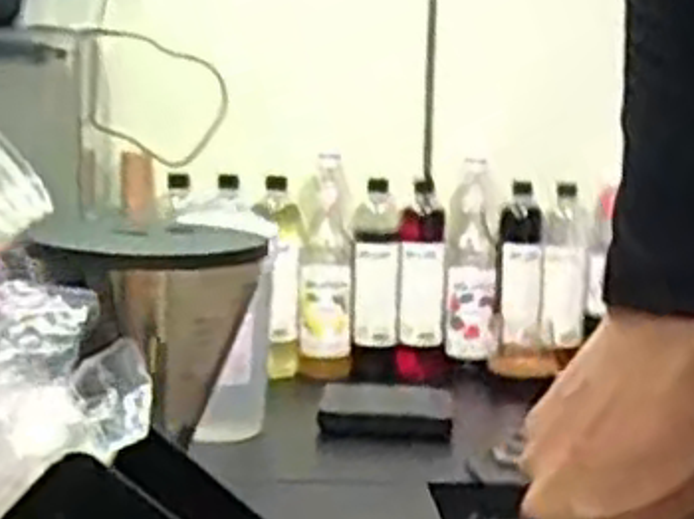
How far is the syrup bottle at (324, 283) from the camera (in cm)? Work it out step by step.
Edges: (326, 154), (324, 381)
Physical size ≈ 32.9 cm
Apparent size = sqrt((326 - 324)^2 + (381 - 154)^2) = 227 px
Focal length ≈ 1180 px
Distance from the camera = focal length * physical size / apparent size = 1180 * 32.9 / 227 = 171.0 cm
